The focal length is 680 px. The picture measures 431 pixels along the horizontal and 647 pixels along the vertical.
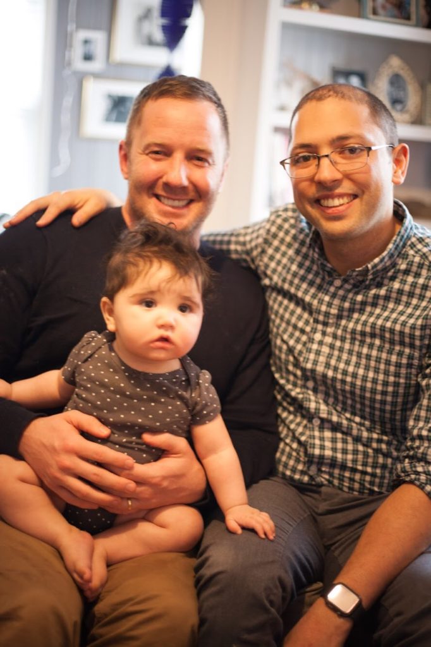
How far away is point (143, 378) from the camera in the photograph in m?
1.51

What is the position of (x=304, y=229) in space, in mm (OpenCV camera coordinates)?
(258, -272, 1964)

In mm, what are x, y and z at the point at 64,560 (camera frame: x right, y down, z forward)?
(-319, 502, 1432)

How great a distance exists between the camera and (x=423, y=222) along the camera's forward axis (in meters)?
3.13

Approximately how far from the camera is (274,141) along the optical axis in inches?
115

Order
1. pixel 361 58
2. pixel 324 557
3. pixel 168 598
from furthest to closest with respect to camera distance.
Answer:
pixel 361 58 → pixel 324 557 → pixel 168 598

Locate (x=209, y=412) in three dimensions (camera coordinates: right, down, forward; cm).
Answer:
(-1, 21, 157)

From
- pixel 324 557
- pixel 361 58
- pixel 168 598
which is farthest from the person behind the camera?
pixel 361 58

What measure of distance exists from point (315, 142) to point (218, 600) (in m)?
1.13

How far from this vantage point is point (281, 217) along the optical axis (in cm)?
206

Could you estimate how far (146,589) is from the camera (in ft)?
4.61

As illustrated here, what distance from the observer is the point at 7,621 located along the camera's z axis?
50.3 inches

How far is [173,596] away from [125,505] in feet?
0.72

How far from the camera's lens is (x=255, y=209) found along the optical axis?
9.64 feet

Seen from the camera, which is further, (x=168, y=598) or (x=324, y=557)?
(x=324, y=557)

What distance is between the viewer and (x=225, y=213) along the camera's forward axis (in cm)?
296

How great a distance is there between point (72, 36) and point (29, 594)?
9.19 feet

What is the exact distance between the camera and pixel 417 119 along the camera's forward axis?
3133 mm

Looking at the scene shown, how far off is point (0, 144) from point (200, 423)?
225 cm

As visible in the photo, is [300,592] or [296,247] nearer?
[300,592]

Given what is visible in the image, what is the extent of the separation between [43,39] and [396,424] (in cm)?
258

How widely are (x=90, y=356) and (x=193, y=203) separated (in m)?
0.59

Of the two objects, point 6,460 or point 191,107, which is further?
point 191,107
